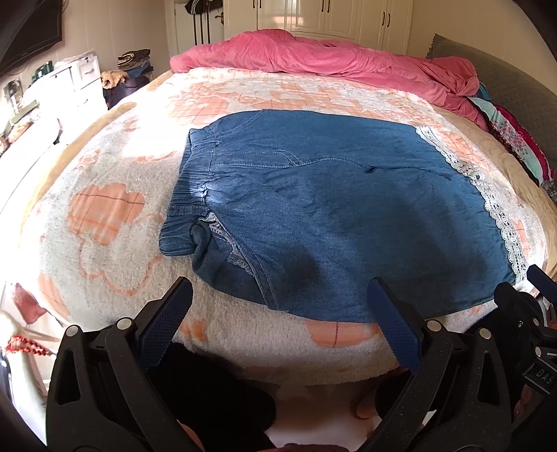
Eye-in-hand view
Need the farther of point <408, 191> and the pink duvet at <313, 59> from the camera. the pink duvet at <313, 59>
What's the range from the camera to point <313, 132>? ~31.5 centimetres
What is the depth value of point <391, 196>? ~22.8 centimetres
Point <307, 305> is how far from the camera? ~16.1 centimetres
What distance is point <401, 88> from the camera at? ~64.7 centimetres
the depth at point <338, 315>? ~15.9 centimetres
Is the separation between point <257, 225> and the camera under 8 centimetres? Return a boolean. false
